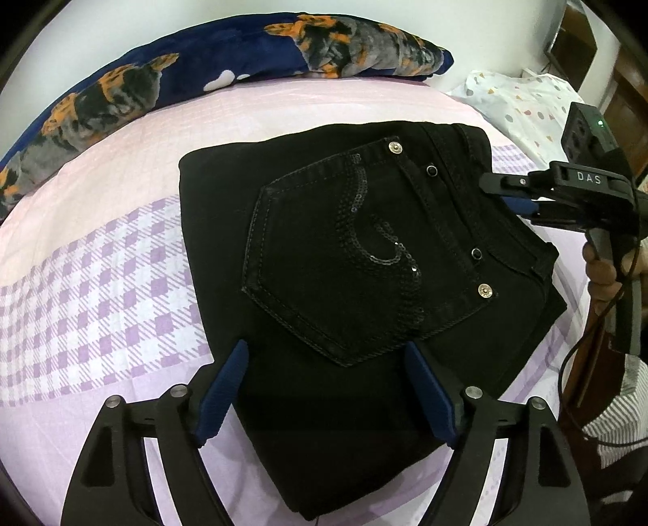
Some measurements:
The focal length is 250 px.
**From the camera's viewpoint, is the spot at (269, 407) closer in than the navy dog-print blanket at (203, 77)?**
yes

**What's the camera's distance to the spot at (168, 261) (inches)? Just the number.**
5.8

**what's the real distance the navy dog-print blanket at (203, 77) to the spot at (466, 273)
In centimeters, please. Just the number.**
39.5

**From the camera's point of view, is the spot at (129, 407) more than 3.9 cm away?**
yes

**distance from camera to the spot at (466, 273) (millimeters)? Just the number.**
142

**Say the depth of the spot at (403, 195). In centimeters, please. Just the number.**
16.1

